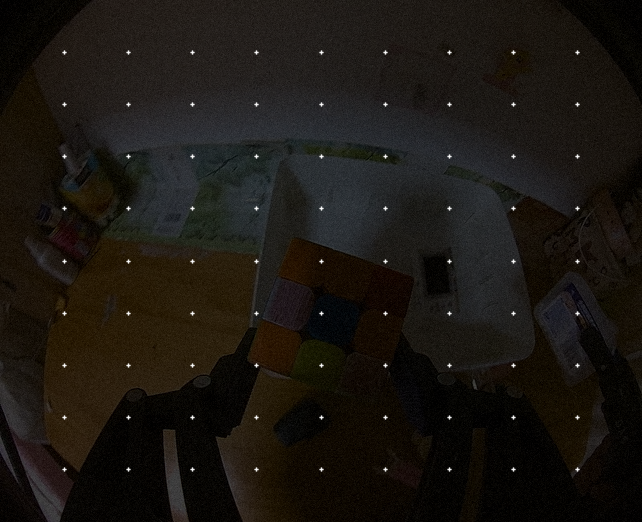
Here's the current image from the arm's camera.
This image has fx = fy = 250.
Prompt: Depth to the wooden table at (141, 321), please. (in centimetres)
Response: 26.5

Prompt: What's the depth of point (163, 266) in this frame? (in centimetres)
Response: 30.0

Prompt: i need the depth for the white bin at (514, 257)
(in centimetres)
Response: 25.0

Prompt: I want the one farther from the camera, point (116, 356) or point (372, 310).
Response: point (116, 356)

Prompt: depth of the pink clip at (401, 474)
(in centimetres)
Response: 19.5

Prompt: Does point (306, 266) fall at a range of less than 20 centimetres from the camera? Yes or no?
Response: yes

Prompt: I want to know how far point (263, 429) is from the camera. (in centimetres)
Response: 22.8

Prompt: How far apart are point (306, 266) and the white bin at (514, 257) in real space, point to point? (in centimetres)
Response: 30.5

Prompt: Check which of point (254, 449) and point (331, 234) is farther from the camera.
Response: point (331, 234)

